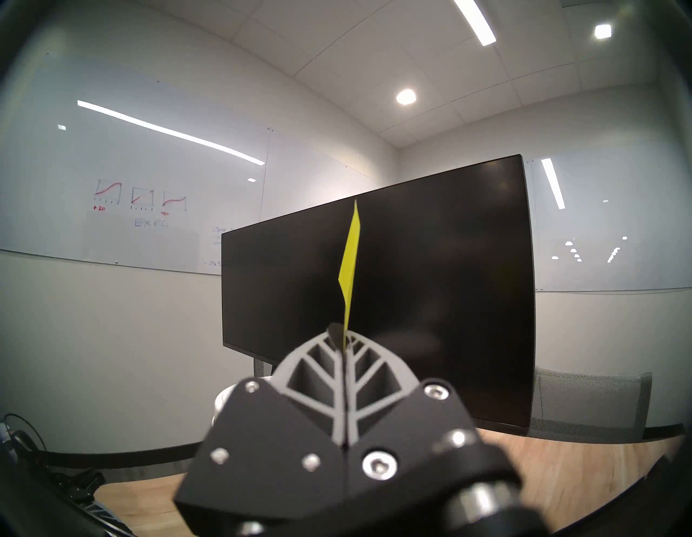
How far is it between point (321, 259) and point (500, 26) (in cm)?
228.5

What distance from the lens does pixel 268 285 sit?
0.65 m

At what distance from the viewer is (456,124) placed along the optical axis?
282.0cm

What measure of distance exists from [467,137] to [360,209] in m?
2.98

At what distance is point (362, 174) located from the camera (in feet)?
9.63

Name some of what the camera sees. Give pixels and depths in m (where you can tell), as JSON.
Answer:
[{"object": "sticky note", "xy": [351, 262]}, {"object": "monitor", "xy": [430, 280], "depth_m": 0.380}]

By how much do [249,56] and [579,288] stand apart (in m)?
3.34

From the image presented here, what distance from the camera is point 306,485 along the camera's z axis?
4.8 cm

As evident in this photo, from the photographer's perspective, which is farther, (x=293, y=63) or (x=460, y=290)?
(x=293, y=63)

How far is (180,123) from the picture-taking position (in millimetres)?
1575

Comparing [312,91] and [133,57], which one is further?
[312,91]

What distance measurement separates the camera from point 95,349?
1218mm

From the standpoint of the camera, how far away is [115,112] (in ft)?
4.19

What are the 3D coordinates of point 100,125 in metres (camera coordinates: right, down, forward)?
(-1.404, -0.797, 1.227)

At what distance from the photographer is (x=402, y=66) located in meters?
2.07

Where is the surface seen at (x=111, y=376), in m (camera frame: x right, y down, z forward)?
(-1.323, 0.653, 1.264)

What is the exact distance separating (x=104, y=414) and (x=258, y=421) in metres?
1.96

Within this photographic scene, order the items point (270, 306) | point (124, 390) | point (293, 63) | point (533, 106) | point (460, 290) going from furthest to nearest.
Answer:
point (533, 106), point (293, 63), point (124, 390), point (270, 306), point (460, 290)
